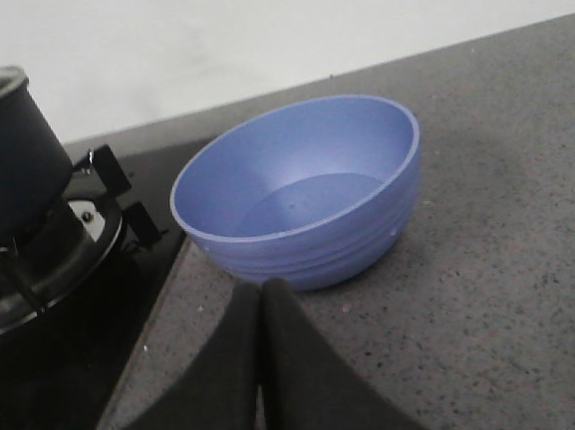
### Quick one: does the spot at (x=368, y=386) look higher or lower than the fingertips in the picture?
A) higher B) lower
B

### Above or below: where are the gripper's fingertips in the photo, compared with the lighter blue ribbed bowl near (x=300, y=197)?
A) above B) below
B

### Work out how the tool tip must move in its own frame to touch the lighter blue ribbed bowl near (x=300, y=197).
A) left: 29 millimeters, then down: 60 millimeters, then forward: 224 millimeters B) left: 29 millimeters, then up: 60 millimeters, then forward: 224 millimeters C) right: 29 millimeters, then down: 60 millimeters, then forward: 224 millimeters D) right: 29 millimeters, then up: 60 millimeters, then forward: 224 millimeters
C

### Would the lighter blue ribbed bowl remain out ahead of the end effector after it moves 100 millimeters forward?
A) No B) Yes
B

